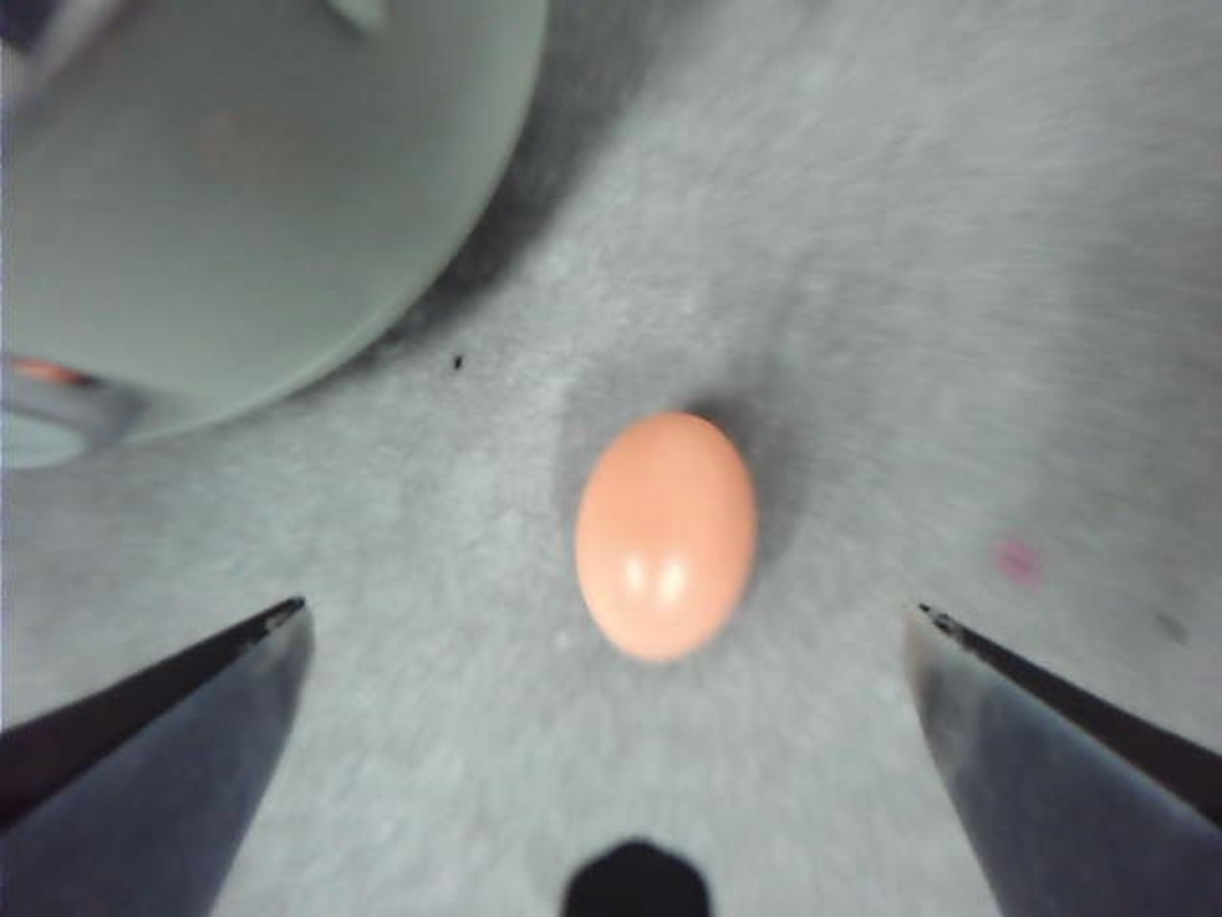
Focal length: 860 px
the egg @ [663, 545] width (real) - 4.3 cm
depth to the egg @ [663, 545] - 19.6 cm
